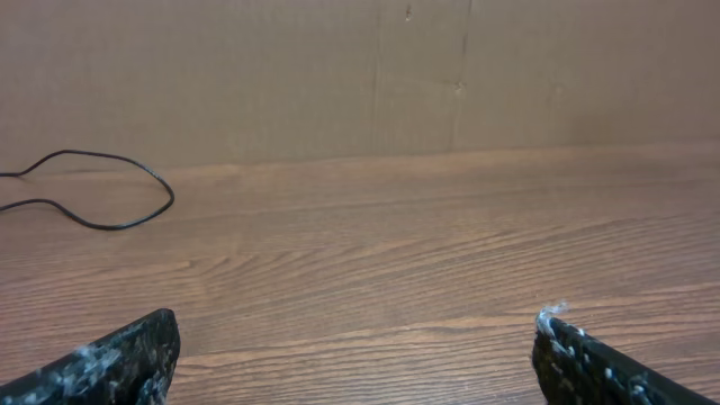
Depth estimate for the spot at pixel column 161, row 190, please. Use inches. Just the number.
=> 20.3
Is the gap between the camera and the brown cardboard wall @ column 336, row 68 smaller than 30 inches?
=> yes
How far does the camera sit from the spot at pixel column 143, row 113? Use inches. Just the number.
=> 21.4
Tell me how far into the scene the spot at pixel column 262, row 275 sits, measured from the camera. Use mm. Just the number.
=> 367
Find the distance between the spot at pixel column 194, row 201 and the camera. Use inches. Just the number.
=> 19.4
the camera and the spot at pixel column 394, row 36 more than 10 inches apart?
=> yes
